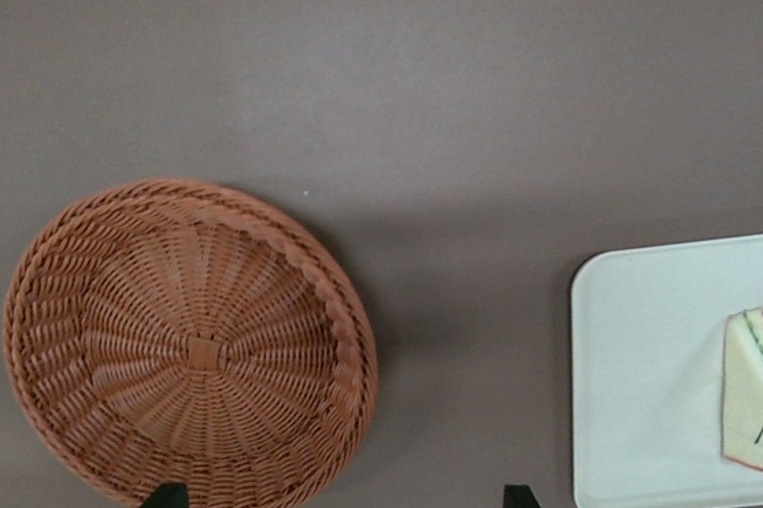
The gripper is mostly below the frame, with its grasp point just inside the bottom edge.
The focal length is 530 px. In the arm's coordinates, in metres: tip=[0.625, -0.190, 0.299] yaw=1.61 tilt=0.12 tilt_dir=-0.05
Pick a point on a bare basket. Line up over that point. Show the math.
Bare basket: at (195, 349)
Going straight down, the gripper lands at: (376, 285)
Gap right in the picture ≈ -0.154 m
Gap up in the picture ≈ -0.051 m
Picture right, in the arm's axes = (cos(yaw), sin(yaw)) = (cos(1.61), sin(1.61)) = (-0.039, 0.999)
Picture up, in the arm's axes = (-sin(yaw), cos(yaw)) = (-0.999, -0.039)
Move = gap right × picture right + gap up × picture up = -0.154 × (-0.039, 0.999) + (-0.051) × (-0.999, -0.039) = (0.057, -0.152) m
Target = tip + move = (0.625, -0.190) + (0.057, -0.152) = (0.682, -0.342) m
Distance to move = √(0.057² + (-0.152)²) = 0.162 m
Lined up before moving (within 0.02 m)? 0.162 ≥ 0.02, so no
